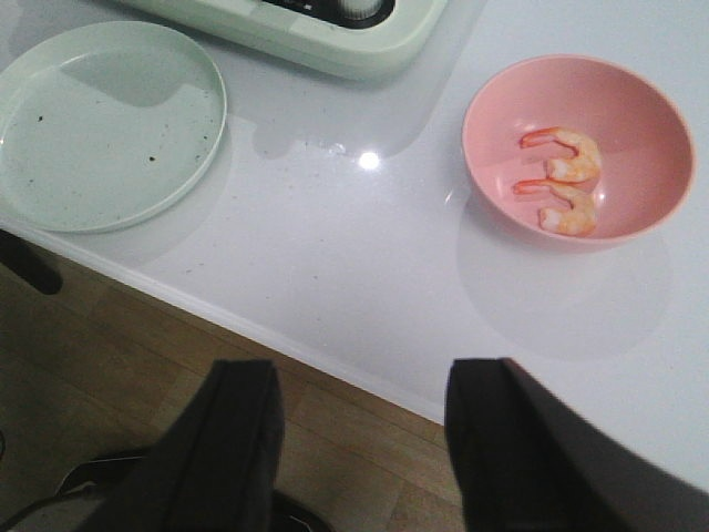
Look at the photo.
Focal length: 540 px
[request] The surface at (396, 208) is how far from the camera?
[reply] About 38.2 cm.
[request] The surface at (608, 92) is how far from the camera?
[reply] About 36.0 cm.
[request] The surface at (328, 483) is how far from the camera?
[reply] About 104.5 cm.
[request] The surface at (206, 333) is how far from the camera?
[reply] About 119.4 cm.
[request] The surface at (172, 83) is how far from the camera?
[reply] About 42.5 cm.
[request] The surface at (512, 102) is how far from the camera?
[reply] About 36.6 cm.
